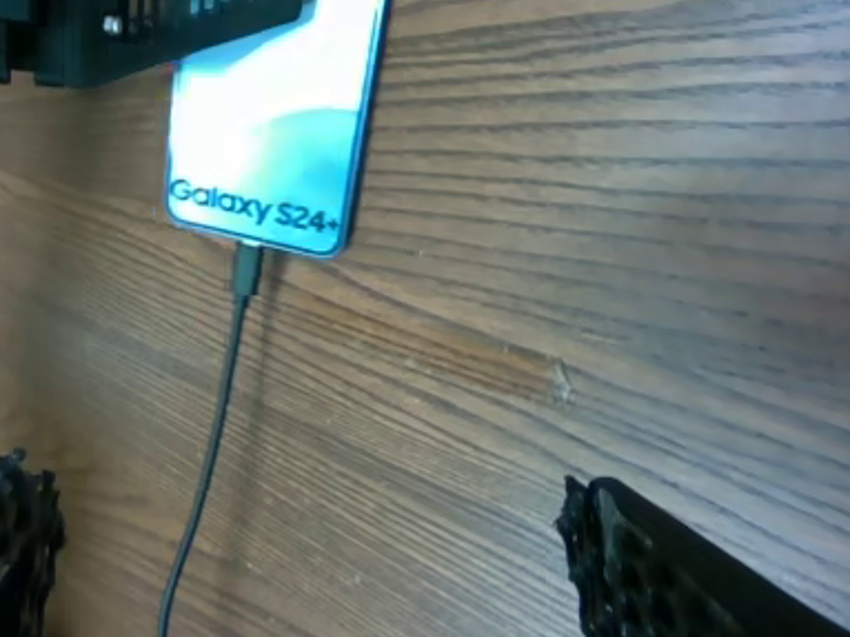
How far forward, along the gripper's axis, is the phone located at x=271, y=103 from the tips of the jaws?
That'd be 20 cm.
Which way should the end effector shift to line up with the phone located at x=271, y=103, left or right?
From what I can see, left.
